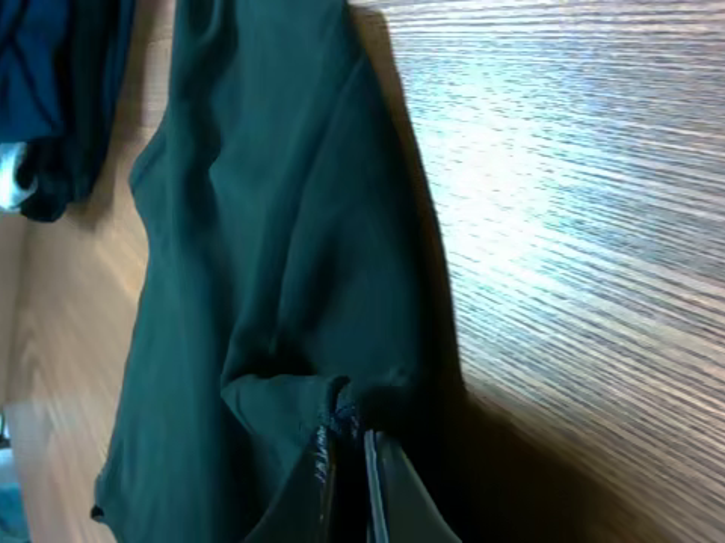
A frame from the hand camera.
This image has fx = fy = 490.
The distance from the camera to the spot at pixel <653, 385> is 11.7 cm.
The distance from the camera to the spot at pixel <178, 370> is 30.1 cm.
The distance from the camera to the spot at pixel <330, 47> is 19.6 cm.
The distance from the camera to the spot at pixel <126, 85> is 43.6 cm.
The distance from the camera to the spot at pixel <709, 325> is 11.0 cm.
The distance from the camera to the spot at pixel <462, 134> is 16.3 cm.
